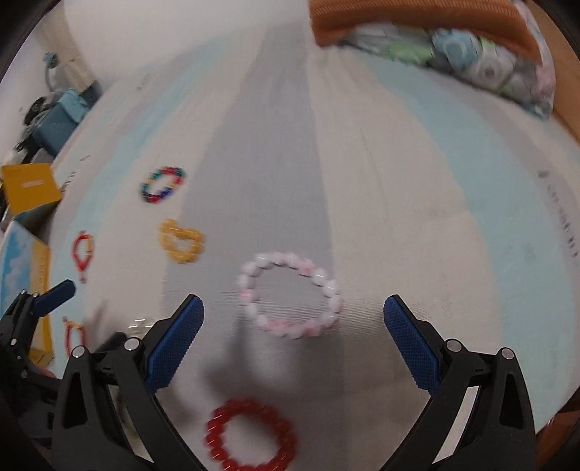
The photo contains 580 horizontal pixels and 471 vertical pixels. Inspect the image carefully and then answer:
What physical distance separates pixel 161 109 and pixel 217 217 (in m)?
0.431

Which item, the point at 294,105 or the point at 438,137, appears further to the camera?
the point at 294,105

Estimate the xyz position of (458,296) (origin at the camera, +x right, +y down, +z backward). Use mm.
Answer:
(126, 47, -135)

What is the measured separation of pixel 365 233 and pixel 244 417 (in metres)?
0.169

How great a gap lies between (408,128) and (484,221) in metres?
0.151

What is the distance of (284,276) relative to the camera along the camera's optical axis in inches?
6.49

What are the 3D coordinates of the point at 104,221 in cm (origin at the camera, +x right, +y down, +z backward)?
(-26.8, -2.0, -22.7)

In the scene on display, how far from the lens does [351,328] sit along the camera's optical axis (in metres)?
0.140

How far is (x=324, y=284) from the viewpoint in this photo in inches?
6.18

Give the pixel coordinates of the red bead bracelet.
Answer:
[250,433]

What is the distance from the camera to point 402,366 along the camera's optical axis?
12.1 cm

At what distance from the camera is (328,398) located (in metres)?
0.120

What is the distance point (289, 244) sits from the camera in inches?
6.96

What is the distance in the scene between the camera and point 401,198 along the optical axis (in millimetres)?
184

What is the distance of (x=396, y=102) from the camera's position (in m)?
0.277

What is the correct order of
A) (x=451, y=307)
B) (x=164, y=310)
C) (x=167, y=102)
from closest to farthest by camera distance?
1. (x=451, y=307)
2. (x=164, y=310)
3. (x=167, y=102)

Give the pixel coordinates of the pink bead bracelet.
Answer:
(290,295)

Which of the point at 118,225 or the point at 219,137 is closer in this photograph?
the point at 118,225

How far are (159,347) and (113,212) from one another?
0.277 meters
